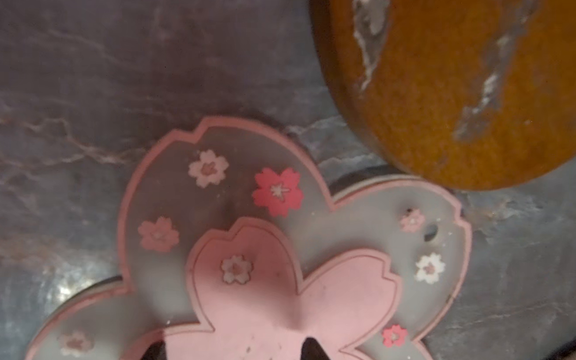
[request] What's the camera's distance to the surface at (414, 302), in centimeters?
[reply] around 11.9 cm
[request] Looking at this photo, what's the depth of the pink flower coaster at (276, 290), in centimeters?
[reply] around 10.0 cm
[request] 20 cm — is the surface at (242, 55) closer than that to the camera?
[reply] yes
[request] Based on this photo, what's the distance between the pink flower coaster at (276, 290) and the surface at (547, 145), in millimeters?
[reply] around 92 mm
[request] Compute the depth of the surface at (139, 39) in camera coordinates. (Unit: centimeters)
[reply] around 6.9 cm
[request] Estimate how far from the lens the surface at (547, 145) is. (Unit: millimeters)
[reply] around 106 mm
